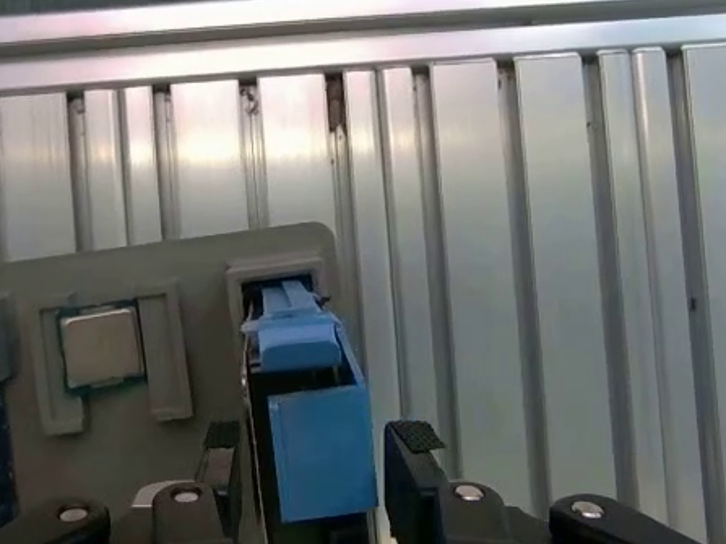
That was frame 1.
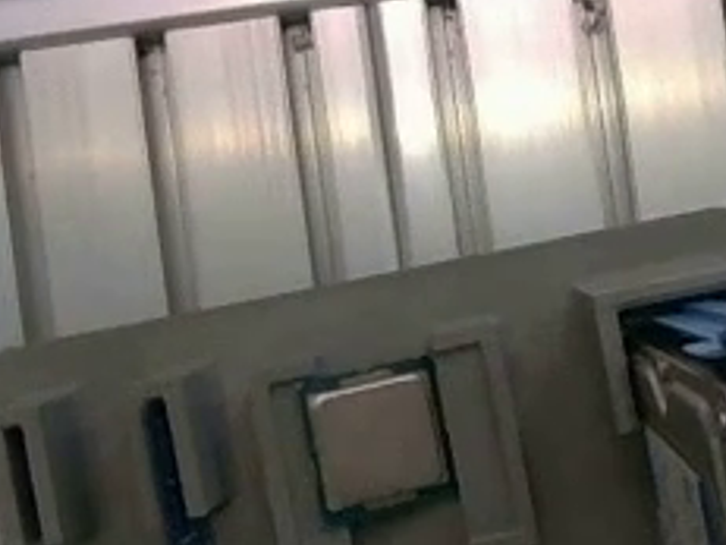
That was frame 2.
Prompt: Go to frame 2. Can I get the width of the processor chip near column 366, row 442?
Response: 32 millimetres

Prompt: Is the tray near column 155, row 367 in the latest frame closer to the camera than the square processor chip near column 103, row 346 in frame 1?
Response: no

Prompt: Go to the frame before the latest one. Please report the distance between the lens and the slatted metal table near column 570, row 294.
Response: 296 millimetres

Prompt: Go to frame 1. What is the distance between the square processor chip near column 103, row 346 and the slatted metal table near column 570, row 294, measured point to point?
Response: 211 millimetres

